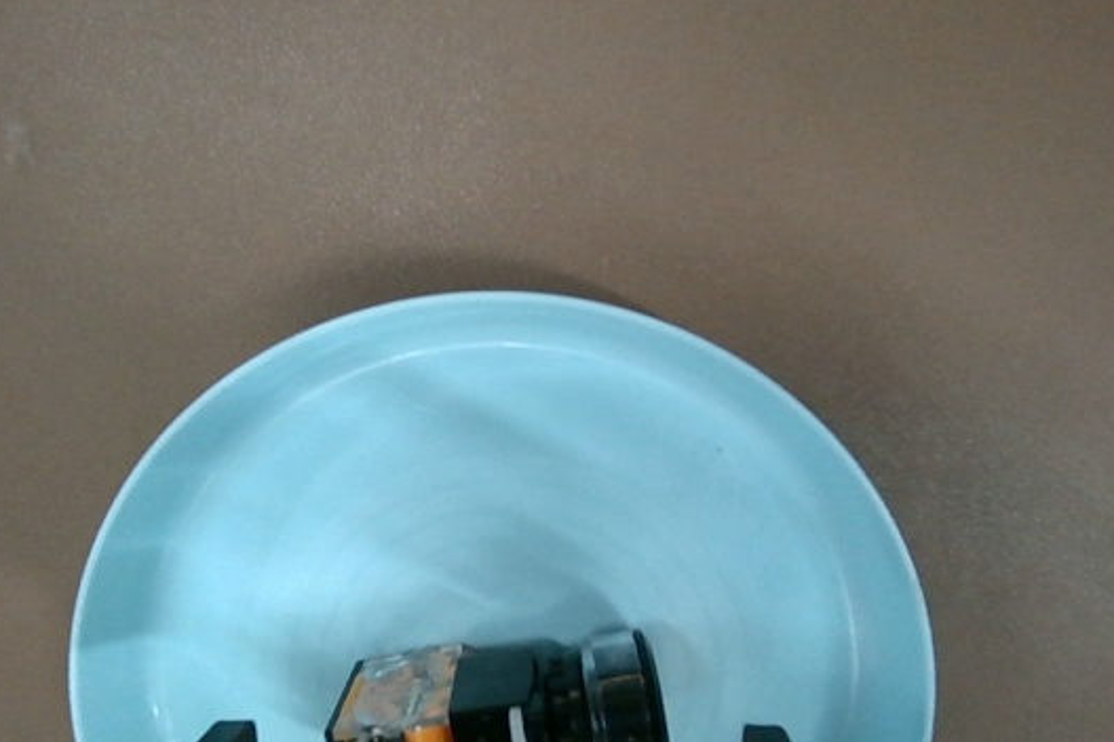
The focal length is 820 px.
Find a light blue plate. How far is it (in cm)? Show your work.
Position in the image: (467, 466)
Opposite edges: (77, 625), (927, 625)
Span in the image = 927 - 77 = 850 px
True span: about 18.0 cm
Depth = focal length * true span / span in the image = 820 * 18.0 / 850 = 17.4 cm
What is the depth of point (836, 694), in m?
0.187
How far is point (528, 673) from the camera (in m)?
0.170
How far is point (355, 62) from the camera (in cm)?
16.4
